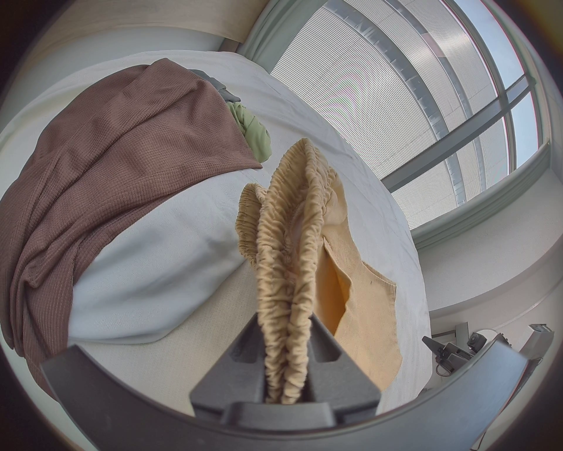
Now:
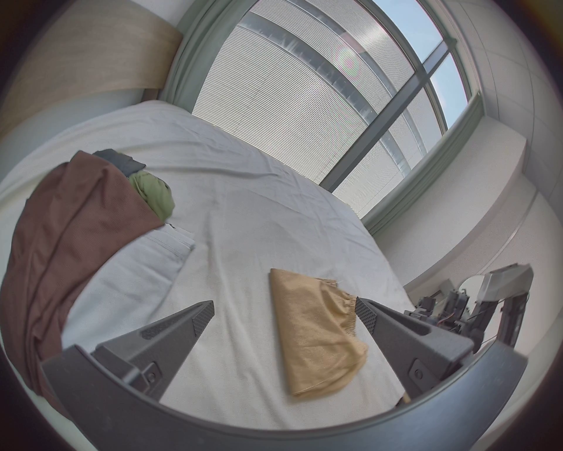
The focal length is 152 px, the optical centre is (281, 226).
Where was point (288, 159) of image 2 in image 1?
[357, 146]
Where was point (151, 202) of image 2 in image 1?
[250, 137]
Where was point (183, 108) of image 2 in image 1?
[262, 67]
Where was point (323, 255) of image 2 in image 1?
[386, 253]
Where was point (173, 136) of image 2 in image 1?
[258, 88]
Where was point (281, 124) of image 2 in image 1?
[360, 108]
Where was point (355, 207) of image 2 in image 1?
[406, 218]
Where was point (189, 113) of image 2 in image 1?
[268, 73]
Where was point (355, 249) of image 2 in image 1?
[406, 258]
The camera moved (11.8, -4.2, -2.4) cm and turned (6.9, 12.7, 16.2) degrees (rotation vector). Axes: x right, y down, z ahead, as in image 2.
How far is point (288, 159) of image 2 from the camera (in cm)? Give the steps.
Same point in image 1: (357, 146)
Lens distortion: too large to triangulate
Depth ~ 125.7 cm
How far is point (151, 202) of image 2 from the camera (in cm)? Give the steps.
Same point in image 1: (250, 137)
Lens distortion: too large to triangulate
Depth ~ 22.9 cm
